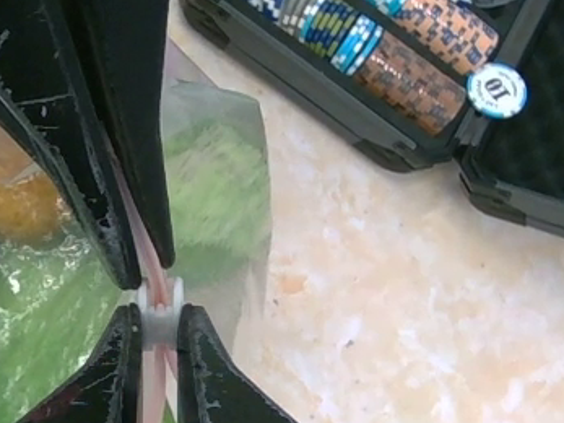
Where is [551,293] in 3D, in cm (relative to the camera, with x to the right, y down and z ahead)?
(20.1, 6.2, 56.1)

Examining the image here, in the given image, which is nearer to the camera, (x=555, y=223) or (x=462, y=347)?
(x=555, y=223)

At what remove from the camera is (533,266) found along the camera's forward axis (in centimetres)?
55.9

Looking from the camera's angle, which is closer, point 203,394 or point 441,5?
point 203,394

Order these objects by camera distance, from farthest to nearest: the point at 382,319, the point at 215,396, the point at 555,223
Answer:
the point at 382,319 → the point at 555,223 → the point at 215,396

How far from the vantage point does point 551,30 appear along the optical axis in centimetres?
53.2

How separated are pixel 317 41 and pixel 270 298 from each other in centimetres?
16.9

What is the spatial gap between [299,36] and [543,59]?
18.5 centimetres

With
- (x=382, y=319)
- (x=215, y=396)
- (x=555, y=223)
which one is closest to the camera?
(x=215, y=396)

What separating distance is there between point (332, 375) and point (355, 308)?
1.91 inches

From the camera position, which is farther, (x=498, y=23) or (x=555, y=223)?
(x=498, y=23)

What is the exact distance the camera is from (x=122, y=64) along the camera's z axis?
0.108 meters

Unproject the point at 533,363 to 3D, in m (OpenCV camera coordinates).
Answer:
(0.183, 0.112, 0.544)

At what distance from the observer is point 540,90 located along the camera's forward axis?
20.13 inches

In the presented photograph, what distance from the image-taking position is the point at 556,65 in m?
0.518

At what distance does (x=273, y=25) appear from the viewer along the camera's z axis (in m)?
0.447

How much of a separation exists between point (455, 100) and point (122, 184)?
1.230 ft

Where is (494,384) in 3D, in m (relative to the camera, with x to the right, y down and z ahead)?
(0.151, 0.125, 0.528)

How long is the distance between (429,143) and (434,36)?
71 millimetres

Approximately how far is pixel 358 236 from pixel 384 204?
0.107 feet

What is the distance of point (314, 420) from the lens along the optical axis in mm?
470

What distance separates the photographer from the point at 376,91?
1.525 feet

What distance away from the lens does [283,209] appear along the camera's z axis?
0.486 metres
